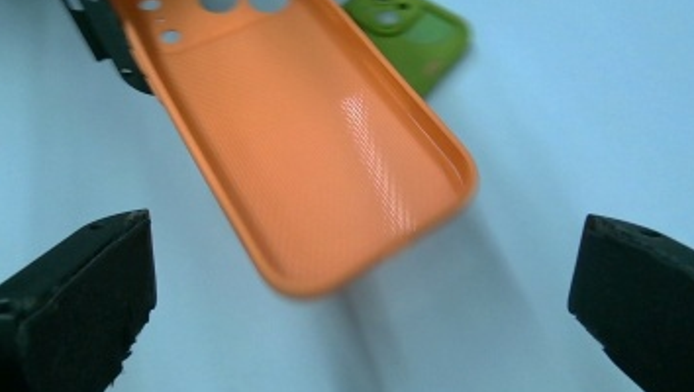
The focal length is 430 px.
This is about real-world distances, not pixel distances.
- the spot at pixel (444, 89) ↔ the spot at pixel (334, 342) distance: 151 mm
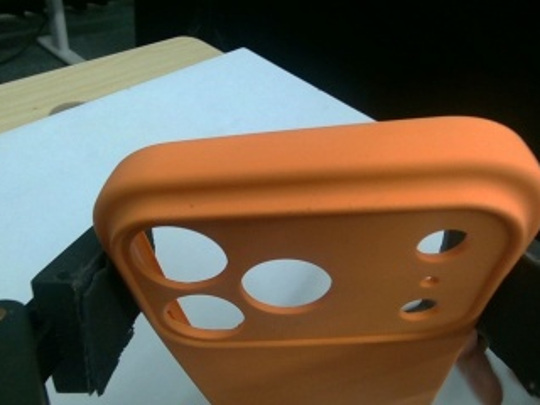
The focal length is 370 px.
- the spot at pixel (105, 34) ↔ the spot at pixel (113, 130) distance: 1782 mm
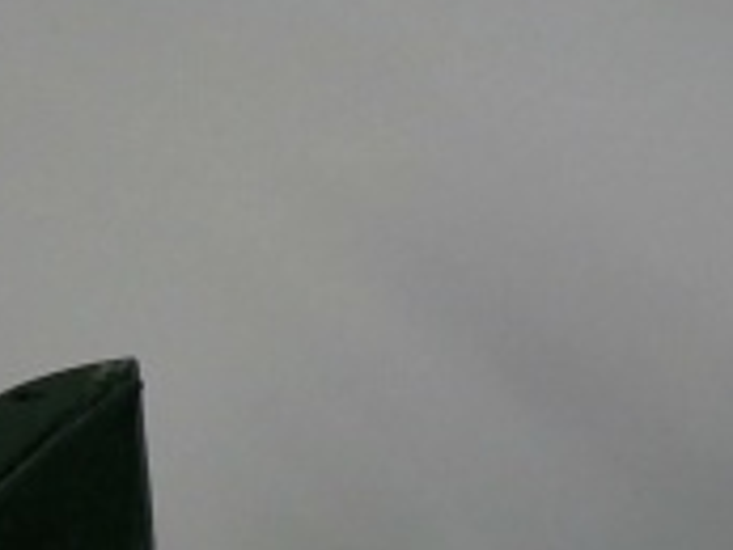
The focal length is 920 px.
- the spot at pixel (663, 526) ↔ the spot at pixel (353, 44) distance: 151 mm
